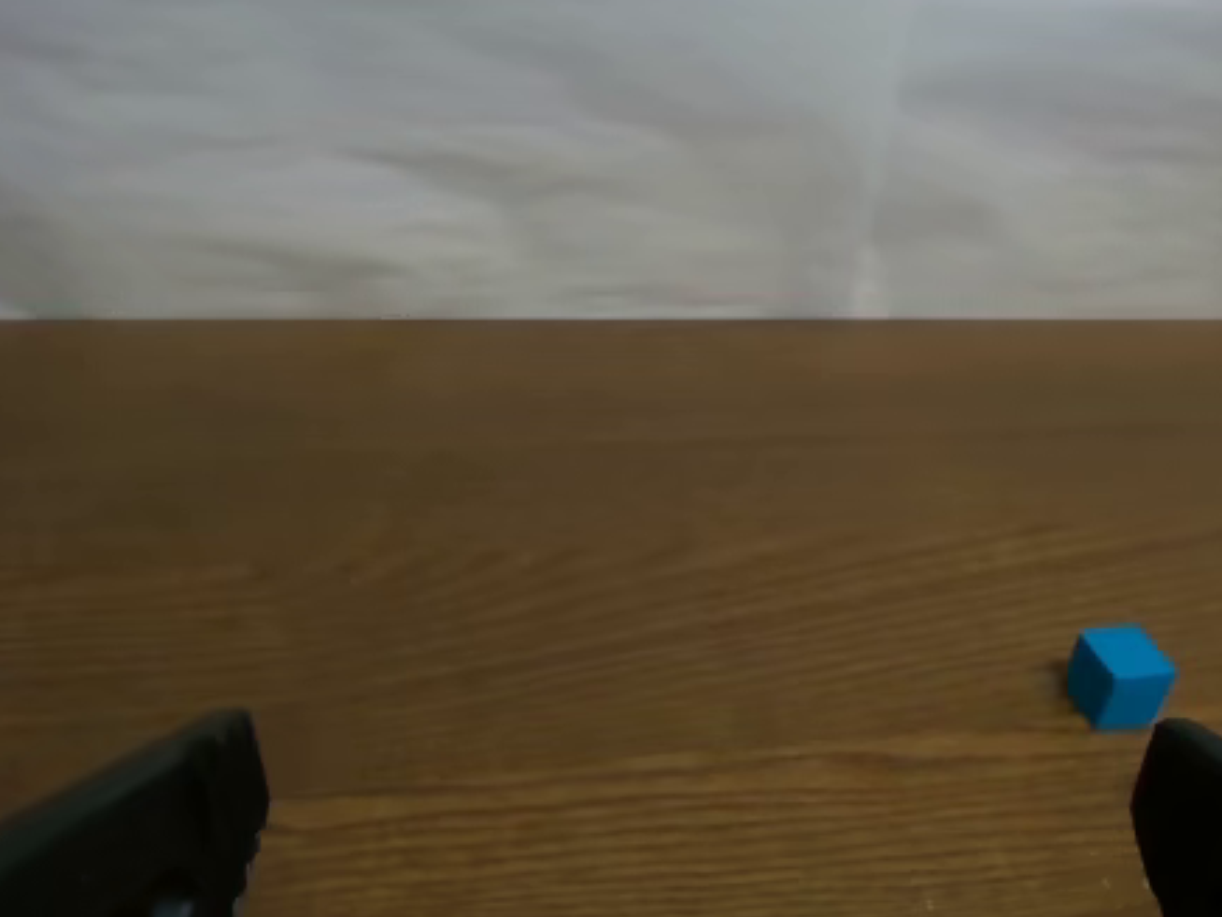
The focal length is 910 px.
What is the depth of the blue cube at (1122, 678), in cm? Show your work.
Physical size ≈ 3.8 cm
Edge pixels: (1122, 626), (1122, 727)
Size in pixels = 727 − 626 = 101 px
Distance from the camera = focal length × physical size ÷ size in pixels = 910 × 3.8 ÷ 101 = 34.2 cm
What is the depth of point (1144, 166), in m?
0.67
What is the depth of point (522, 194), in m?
0.61
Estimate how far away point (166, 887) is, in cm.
8.5
